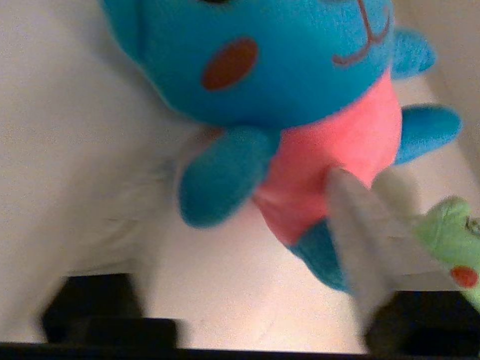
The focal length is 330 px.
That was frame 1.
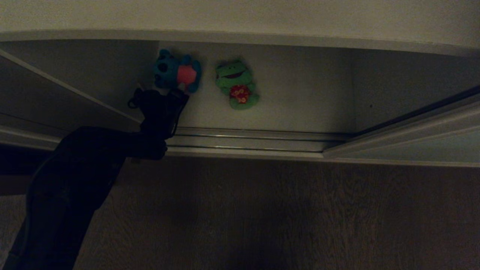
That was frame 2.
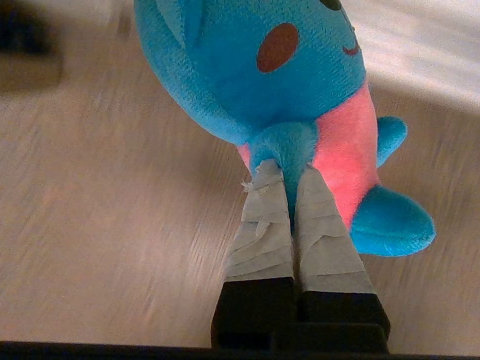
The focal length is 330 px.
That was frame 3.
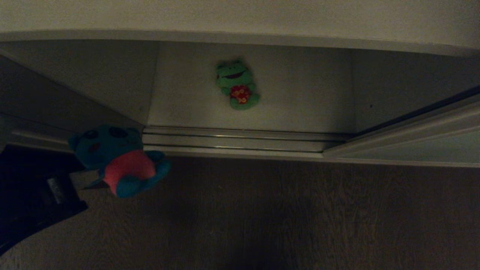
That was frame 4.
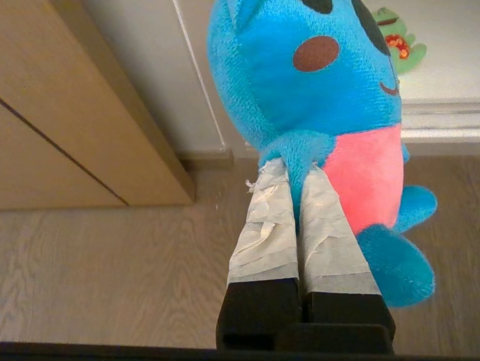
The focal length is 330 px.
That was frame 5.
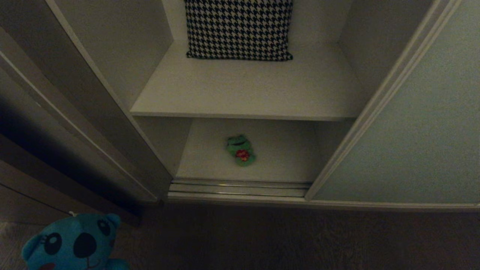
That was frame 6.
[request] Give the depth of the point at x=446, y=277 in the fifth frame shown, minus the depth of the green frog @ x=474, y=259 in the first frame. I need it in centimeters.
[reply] 41.1cm
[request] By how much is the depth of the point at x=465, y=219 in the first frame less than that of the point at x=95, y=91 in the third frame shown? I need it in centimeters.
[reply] 25.6cm
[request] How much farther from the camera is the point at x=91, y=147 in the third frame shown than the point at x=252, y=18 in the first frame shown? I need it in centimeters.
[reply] 39.5cm
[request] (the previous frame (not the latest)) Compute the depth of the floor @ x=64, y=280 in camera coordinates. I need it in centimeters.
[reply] approx. 71.8cm
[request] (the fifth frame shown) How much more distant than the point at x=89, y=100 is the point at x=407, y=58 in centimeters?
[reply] approx. 28.8cm
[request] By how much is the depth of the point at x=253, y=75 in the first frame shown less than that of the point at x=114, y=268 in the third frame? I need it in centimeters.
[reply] 45.7cm
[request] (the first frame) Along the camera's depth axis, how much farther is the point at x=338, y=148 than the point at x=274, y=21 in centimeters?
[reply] approx. 3.2cm
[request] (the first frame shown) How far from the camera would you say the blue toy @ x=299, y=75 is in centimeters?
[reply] approx. 12.0cm
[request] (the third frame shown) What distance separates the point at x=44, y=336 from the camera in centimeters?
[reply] approx. 61.4cm
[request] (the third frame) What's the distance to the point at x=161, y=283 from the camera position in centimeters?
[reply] approx. 59.8cm
